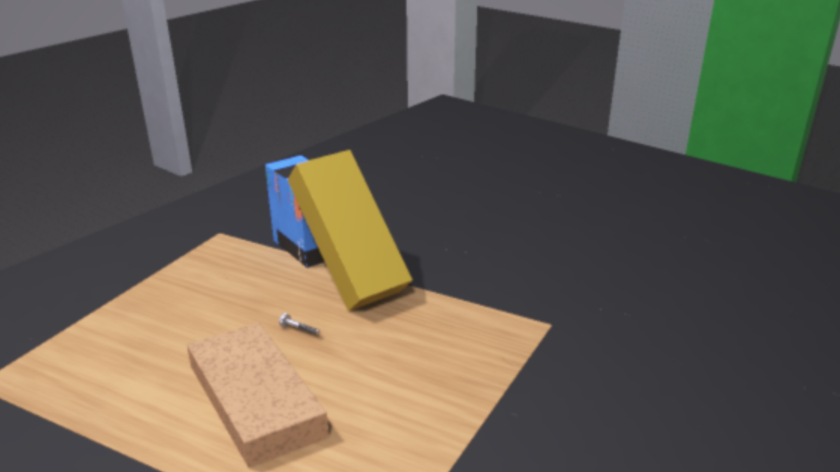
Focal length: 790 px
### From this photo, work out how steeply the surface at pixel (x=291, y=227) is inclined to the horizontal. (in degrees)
90 deg.

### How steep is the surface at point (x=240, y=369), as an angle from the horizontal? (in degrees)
0 deg.

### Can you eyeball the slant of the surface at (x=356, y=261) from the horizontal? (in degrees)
43 deg.

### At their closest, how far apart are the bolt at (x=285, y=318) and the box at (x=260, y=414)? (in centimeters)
3 centimeters.

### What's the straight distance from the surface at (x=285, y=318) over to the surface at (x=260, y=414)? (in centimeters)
17 centimeters.

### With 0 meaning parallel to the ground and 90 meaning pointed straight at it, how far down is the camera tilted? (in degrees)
28 deg.

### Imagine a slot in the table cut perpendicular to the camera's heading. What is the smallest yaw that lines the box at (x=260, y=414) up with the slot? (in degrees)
59 deg.

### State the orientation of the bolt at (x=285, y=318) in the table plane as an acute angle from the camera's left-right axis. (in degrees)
31 deg.

